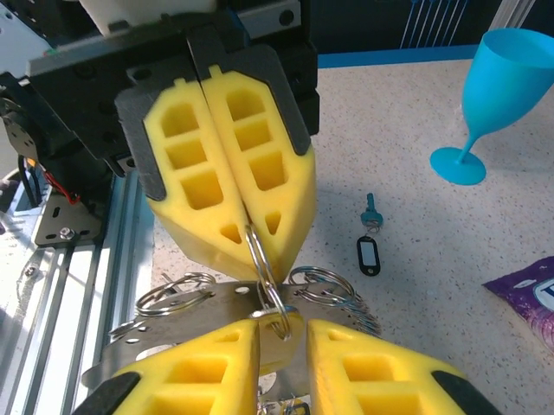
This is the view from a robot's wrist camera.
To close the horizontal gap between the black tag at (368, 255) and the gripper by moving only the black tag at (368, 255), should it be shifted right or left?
left
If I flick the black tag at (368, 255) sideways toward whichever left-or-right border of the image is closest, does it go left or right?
right
